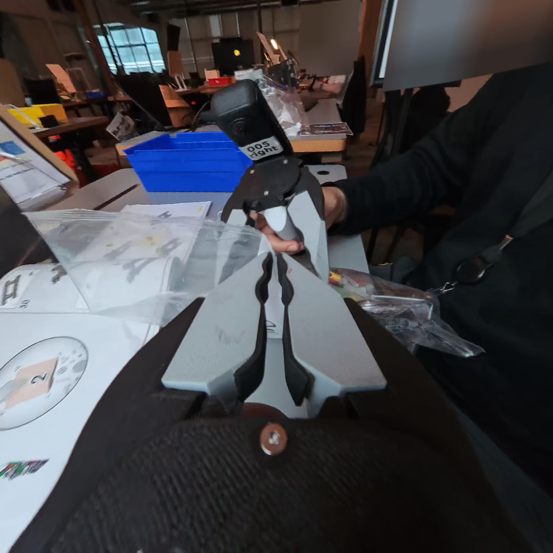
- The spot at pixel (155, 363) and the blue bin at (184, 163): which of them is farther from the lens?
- the blue bin at (184, 163)
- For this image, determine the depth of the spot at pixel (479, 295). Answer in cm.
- roughly 25.7 centimetres
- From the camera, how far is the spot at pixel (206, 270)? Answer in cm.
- roughly 16.7 centimetres
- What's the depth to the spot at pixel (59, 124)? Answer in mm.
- roughly 1669 millimetres
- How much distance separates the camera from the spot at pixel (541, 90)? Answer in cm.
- roughly 23.4 centimetres
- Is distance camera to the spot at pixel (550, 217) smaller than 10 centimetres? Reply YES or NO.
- NO
